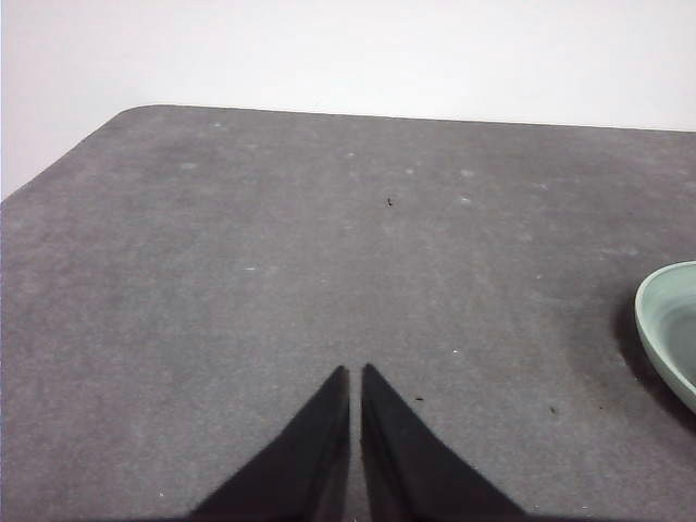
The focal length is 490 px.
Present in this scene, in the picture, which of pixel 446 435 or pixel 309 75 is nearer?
pixel 446 435

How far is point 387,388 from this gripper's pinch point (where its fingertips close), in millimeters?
17

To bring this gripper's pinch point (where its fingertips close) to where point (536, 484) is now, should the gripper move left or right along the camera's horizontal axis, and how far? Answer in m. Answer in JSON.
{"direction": "right", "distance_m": 0.084}

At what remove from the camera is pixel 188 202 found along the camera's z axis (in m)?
0.445

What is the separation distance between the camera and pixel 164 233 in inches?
15.71

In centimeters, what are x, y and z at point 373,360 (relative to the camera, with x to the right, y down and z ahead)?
(1.0, 5.9, 29.4)

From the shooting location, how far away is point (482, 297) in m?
0.353

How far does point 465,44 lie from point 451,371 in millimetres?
493

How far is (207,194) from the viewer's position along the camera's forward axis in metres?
0.462

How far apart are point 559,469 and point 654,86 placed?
622 millimetres

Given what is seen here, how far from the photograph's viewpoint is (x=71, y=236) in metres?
0.386

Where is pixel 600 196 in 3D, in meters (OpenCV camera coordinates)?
(0.253, -0.068, 0.512)

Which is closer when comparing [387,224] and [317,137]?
[387,224]

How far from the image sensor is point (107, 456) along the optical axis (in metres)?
0.231

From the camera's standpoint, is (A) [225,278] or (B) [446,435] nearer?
(B) [446,435]

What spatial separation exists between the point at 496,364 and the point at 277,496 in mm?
248

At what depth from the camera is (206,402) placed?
0.855ft

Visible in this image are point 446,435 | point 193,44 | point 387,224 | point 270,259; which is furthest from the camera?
point 193,44

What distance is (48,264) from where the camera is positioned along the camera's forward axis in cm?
35.3

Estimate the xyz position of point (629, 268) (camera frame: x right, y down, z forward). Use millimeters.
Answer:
(219, 5, 398)

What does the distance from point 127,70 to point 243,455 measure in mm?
586

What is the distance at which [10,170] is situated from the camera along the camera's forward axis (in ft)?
2.326

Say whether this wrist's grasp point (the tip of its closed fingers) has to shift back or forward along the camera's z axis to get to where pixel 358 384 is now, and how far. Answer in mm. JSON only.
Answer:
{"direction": "forward", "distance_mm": 154}

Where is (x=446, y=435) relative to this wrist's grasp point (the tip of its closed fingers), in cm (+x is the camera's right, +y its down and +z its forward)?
(4.5, 5.9, 12.9)

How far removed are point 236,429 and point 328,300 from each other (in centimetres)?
11.5

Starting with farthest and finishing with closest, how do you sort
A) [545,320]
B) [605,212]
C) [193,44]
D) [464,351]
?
[193,44]
[605,212]
[545,320]
[464,351]

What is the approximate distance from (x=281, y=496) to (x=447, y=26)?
25.78 inches
